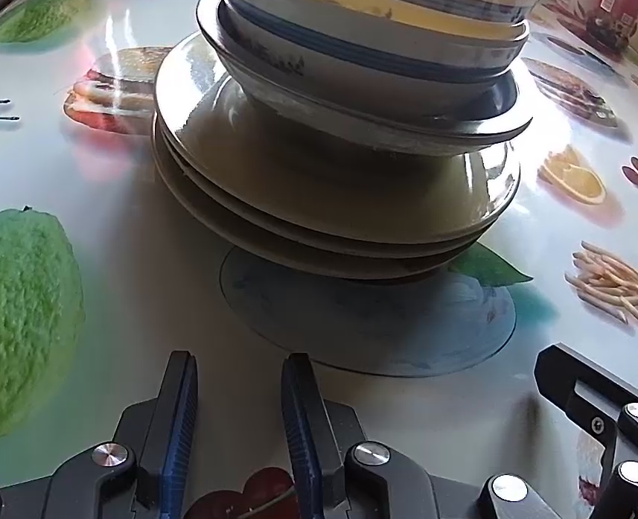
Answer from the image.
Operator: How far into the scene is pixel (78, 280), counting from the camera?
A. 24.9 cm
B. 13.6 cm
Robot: B.
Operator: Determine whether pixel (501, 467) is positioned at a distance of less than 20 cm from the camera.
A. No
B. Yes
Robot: B.
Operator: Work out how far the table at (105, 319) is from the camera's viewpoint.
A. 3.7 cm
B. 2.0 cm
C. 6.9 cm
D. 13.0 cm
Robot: D.
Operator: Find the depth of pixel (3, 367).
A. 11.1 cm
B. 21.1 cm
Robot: A.
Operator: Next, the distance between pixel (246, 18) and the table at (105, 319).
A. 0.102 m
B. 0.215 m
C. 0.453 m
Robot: A.
